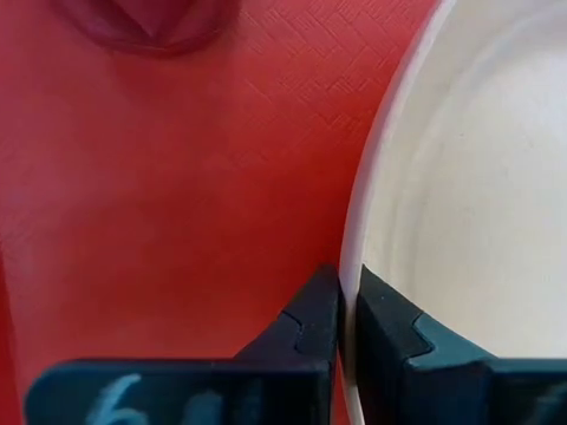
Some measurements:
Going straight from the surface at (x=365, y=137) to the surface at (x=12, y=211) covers 0.114 metres.
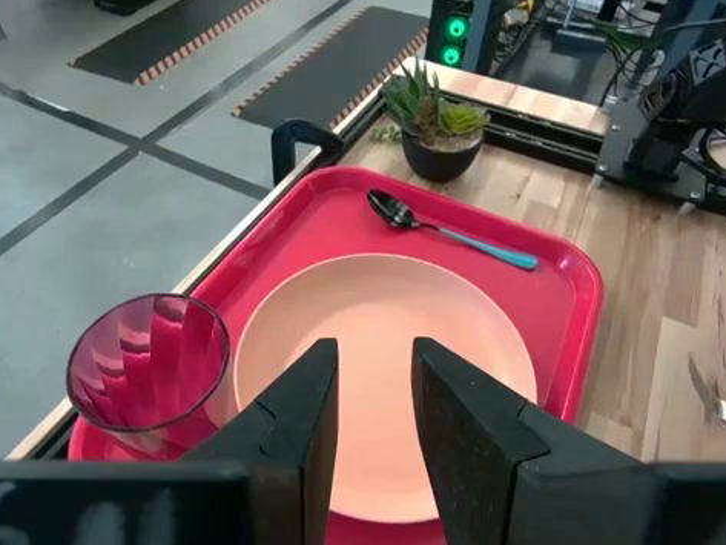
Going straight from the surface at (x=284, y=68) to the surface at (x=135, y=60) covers 0.817 metres.
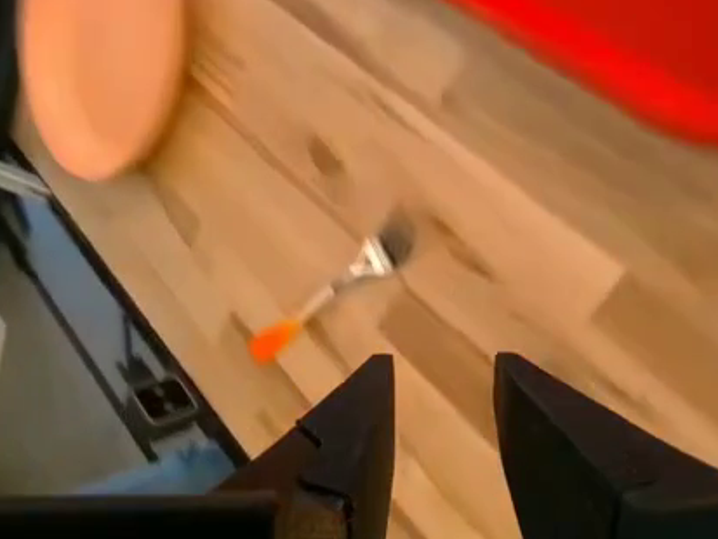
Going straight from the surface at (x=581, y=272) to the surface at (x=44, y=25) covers 0.568 metres.
